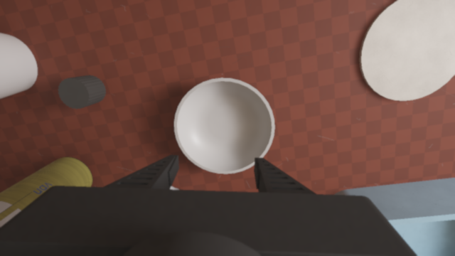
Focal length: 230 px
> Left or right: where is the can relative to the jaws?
Left
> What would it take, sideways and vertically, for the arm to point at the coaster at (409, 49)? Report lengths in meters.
Right: 0.188 m / up: 0.074 m
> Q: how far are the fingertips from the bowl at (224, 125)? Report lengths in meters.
~0.101 m
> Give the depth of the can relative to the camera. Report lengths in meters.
~0.229 m
